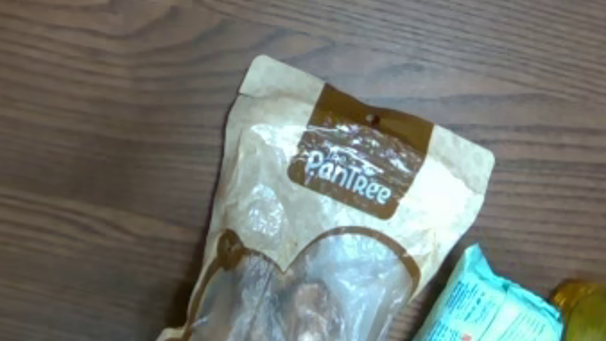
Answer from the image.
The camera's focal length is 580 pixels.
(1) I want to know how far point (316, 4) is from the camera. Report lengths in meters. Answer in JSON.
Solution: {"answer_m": 0.346}
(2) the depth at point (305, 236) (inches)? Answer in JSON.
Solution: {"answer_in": 12.9}
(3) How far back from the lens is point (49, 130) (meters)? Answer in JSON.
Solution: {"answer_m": 0.332}
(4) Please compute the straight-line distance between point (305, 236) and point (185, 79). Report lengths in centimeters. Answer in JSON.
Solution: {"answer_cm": 11.4}
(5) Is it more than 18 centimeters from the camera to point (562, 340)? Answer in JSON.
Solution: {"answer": true}
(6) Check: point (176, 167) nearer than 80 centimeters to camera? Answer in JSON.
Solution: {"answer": true}
